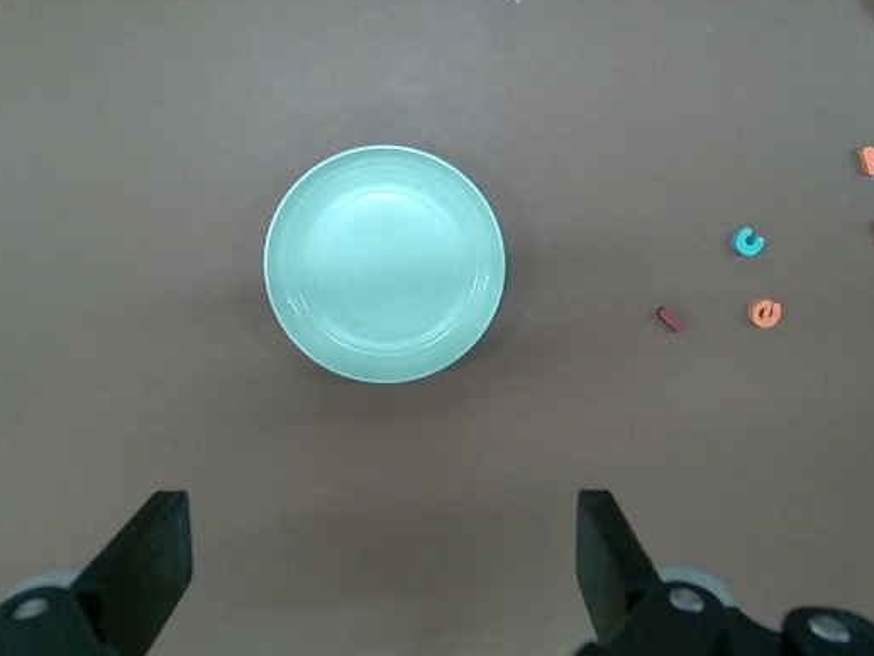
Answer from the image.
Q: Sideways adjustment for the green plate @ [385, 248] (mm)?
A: 26 millimetres left
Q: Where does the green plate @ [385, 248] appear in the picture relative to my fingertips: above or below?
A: above
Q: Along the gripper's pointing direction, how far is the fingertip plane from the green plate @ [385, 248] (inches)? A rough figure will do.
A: around 16 inches
